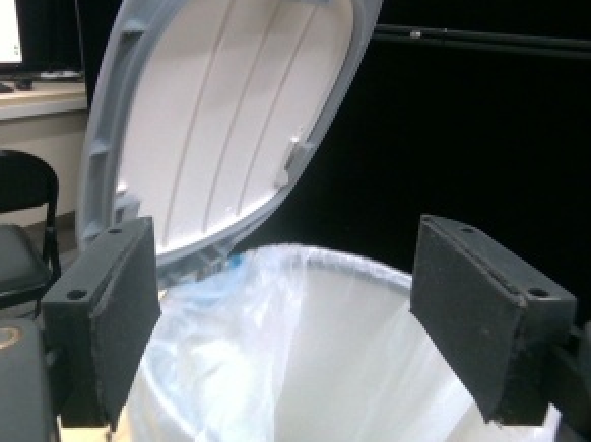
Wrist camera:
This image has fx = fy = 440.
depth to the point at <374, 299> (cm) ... 31.7
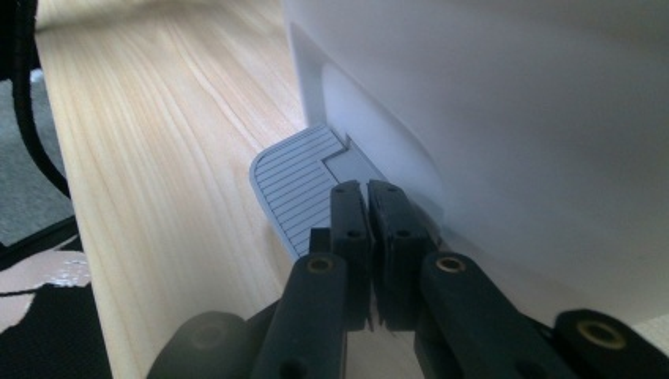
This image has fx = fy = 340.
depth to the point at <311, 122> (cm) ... 16.6
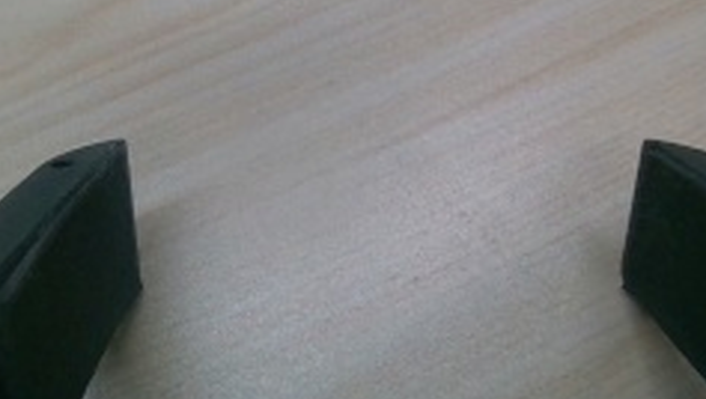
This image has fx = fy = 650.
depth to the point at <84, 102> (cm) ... 11.7
